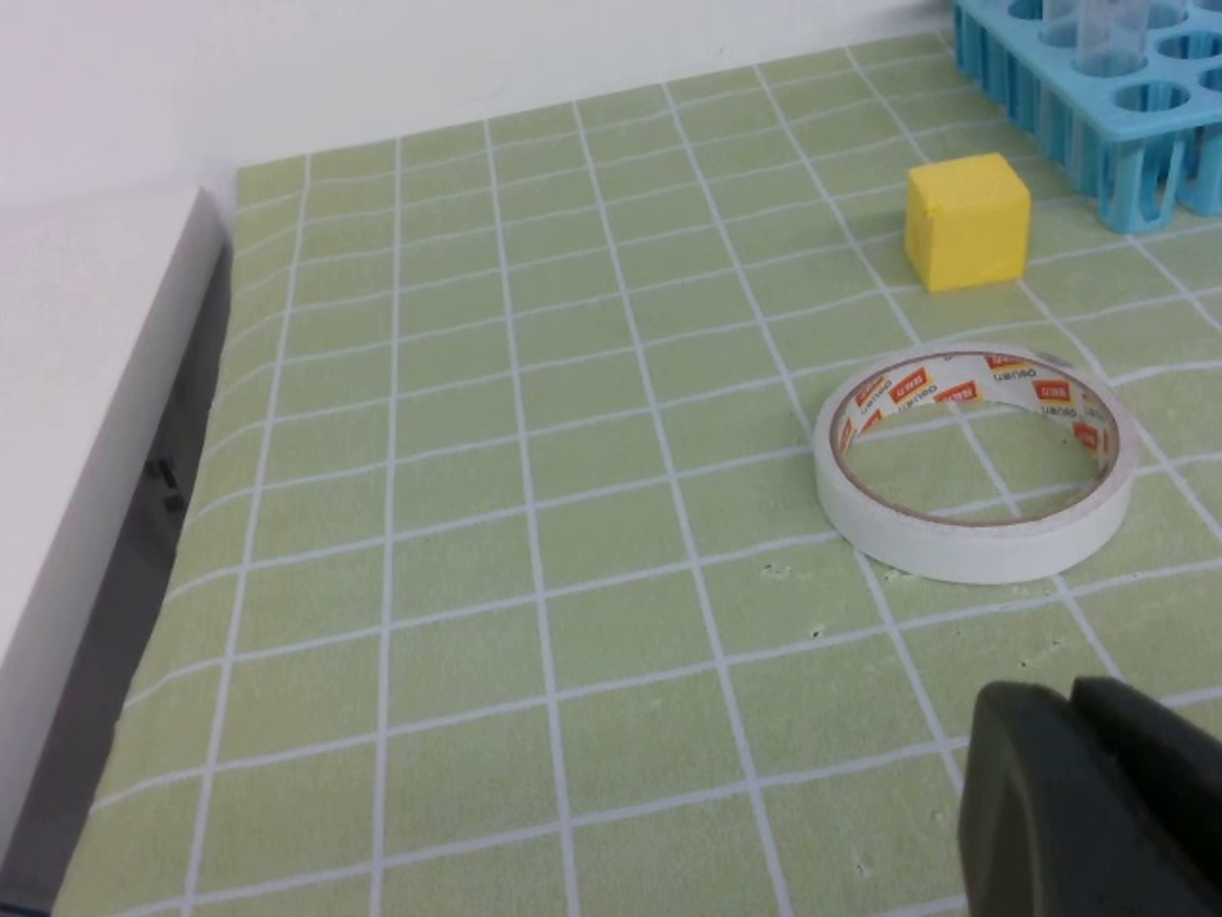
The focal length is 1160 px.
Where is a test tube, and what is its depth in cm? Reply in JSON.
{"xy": [1100, 39], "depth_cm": 48.3}
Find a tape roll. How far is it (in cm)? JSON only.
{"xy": [1037, 545], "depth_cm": 33.0}
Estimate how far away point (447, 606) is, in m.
0.368
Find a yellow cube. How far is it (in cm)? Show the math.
Location: (969, 205)
Opposite edges: (906, 232), (1031, 211)
Size in the image = √((1031 − 906)² + (232 − 211)²) = 127 px
Physical size ≈ 4.8 cm
Distance from the camera = focal length × physical size / size in the image = 1160 × 4.8 / 127 = 43.8 cm
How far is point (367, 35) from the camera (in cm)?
62.6
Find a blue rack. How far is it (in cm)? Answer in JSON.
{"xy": [1135, 138], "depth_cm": 42.8}
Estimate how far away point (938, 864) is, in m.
0.275
